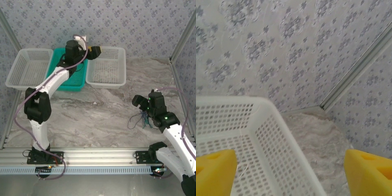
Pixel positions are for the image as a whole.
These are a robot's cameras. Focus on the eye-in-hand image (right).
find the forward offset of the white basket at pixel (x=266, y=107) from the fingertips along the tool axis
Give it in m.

0.297 m from the fingertips.

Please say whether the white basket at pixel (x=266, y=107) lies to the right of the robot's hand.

No.

